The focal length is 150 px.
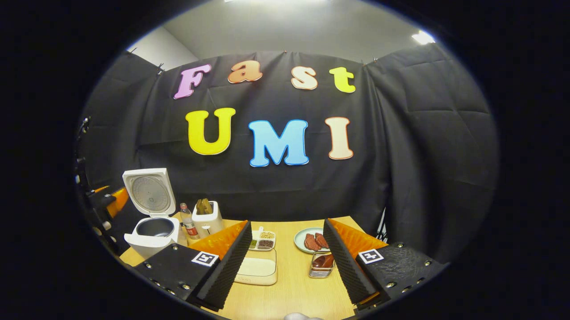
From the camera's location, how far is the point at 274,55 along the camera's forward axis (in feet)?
2.60

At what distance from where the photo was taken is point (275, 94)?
80.3 cm

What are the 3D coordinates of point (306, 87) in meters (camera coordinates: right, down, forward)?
(0.138, -0.582, 0.833)

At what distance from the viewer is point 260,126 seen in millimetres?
803

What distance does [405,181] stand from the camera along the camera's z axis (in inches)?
25.68

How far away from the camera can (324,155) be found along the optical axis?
85.6 centimetres

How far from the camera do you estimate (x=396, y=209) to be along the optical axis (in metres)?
0.67

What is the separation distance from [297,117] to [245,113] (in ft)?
1.05

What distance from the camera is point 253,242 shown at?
53.0cm

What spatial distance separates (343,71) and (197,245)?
1326 mm

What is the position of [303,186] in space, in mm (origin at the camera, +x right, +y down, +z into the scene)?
(102, 159, 850)

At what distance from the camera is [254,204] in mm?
822

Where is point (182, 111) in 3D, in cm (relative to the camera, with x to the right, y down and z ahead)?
(-69.4, -39.2, 71.1)

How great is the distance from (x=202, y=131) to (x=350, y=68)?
51.01 inches

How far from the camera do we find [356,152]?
2.862 ft

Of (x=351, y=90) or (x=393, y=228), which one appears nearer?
(x=393, y=228)

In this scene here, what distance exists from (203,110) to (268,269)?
100.0 centimetres

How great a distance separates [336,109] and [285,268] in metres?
1.03

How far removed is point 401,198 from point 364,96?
88.4cm
